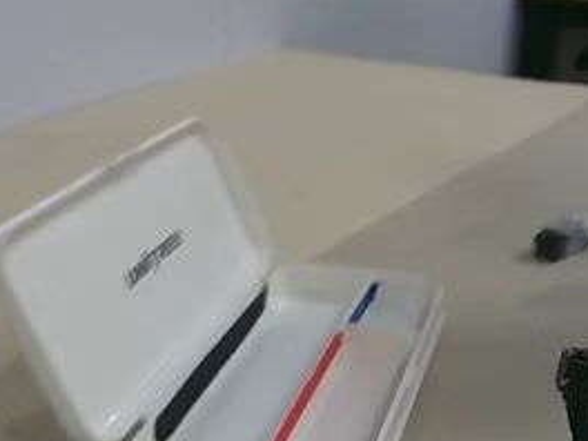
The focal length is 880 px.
1. Which is farther out, the surface at [404, 377] or the surface at [257, 337]?
the surface at [257, 337]
2. what depth is the surface at [27, 248] at
Write numbers in words.
twenty-eight centimetres
3. I want the one farther from the camera, the surface at [36, 283] or the surface at [359, 337].
the surface at [359, 337]
4. What distance separates the surface at [577, 381] from the camera? Write numbers in words.
ten centimetres
5. At what distance from the camera does the surface at [355, 283] appear? Write numbers in words.
forty-five centimetres
